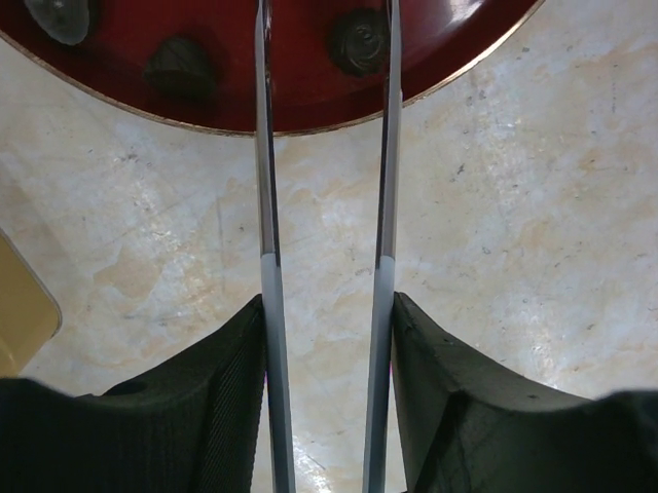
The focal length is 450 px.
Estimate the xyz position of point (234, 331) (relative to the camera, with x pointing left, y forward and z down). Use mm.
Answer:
(23, 108, 21)

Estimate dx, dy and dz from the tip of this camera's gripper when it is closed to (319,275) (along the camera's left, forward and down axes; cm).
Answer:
(0.6, 10.9, -0.2)

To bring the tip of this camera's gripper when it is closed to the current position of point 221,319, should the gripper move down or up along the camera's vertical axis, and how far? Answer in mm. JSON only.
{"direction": "down", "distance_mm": 25}

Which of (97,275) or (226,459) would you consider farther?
(97,275)

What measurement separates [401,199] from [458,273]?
0.196ft

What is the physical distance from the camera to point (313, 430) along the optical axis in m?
0.307

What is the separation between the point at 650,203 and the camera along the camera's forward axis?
0.831ft

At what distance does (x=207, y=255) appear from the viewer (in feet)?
0.814

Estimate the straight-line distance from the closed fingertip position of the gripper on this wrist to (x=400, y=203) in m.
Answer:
0.110

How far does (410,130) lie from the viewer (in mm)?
228

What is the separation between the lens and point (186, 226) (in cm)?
24.0

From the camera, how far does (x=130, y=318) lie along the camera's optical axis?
26.1cm

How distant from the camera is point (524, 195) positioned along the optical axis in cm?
24.6

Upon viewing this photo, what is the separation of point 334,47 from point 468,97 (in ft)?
0.239

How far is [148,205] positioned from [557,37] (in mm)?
223

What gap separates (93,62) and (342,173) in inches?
4.95

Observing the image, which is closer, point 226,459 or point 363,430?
point 226,459

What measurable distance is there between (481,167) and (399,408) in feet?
0.517

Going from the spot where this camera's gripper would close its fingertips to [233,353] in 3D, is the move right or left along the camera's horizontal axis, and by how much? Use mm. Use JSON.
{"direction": "left", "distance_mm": 20}

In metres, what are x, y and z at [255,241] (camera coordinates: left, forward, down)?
(0.041, 0.247, -0.003)

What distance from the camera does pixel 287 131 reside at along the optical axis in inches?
7.76

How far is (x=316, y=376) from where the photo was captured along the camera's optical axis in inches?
11.33

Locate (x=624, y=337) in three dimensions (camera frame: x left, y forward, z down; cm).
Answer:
(-19.7, 29.2, 6.1)

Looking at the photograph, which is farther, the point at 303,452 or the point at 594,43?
the point at 303,452

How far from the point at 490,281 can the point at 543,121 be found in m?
0.095

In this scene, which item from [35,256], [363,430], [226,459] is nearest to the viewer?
[226,459]

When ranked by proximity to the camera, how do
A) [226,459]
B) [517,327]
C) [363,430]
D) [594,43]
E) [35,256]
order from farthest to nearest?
[363,430]
[517,327]
[35,256]
[594,43]
[226,459]
